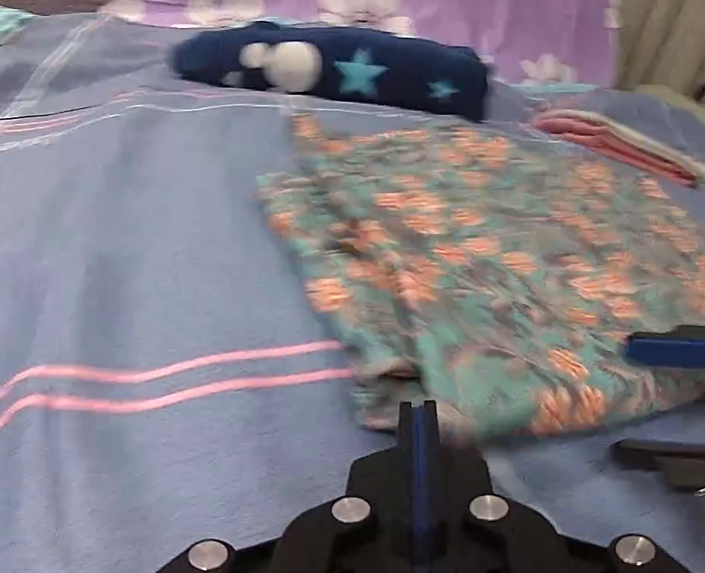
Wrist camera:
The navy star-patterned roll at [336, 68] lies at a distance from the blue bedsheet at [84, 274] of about 38.9 centimeters.
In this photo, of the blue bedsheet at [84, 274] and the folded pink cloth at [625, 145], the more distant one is the folded pink cloth.
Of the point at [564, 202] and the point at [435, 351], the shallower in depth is the point at [435, 351].
